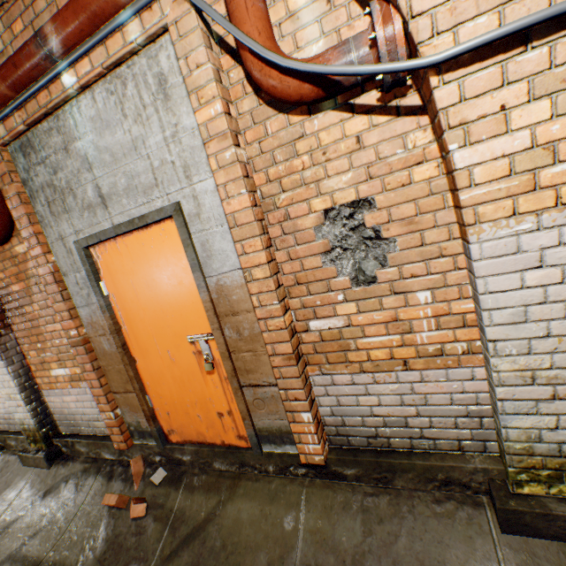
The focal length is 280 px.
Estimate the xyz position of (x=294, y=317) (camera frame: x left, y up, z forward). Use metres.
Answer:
(-0.09, -0.26, 2.13)

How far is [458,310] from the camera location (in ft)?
5.68

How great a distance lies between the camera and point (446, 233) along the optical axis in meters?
1.64

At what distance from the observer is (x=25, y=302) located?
129 inches

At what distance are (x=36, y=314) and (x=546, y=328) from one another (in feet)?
15.0

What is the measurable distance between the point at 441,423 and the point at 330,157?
193cm

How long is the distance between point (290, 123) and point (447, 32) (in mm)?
870

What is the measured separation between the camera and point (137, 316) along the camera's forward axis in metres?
2.62

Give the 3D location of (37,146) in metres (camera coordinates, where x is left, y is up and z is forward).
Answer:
(2.12, 1.18, 2.44)

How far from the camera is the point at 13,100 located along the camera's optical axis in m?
2.28

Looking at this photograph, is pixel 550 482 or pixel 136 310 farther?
pixel 136 310

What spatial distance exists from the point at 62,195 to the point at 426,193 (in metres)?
2.92

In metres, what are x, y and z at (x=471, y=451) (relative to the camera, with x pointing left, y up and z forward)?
(-1.29, -1.16, 1.94)

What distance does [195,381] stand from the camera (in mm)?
2586

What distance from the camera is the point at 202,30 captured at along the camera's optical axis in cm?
167

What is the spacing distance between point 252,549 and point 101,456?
2363mm

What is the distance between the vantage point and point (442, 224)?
5.37 feet

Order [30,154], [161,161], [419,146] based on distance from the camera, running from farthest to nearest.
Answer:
[30,154] > [161,161] > [419,146]

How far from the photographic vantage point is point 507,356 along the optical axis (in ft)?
5.03

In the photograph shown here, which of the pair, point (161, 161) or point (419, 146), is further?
point (161, 161)

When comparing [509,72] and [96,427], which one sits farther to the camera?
[96,427]

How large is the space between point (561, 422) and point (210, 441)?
2631 millimetres

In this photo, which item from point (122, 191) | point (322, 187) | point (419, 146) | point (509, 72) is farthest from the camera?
point (122, 191)
